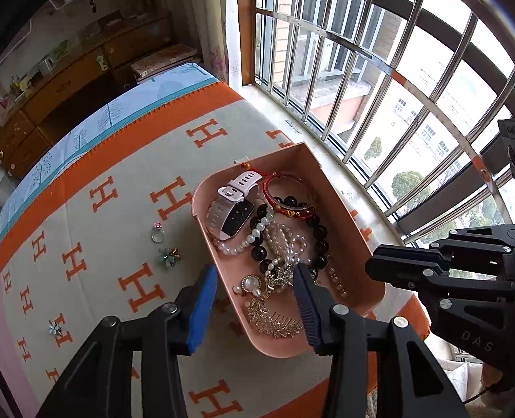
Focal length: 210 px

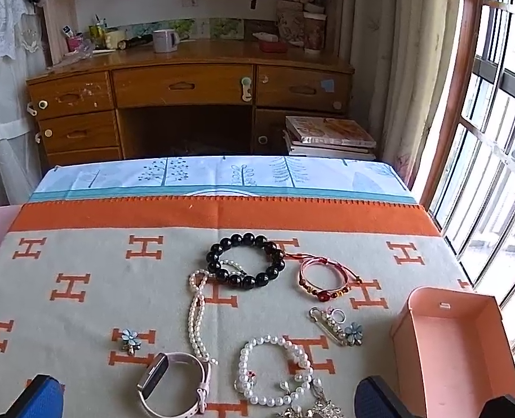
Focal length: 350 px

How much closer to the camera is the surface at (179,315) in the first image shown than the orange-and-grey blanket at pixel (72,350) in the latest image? 219mm
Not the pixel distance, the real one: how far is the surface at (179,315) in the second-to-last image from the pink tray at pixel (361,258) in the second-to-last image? 170mm
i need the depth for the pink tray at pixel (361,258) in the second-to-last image 178mm
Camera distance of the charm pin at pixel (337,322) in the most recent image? 346mm
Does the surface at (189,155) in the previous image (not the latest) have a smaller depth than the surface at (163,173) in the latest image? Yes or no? yes
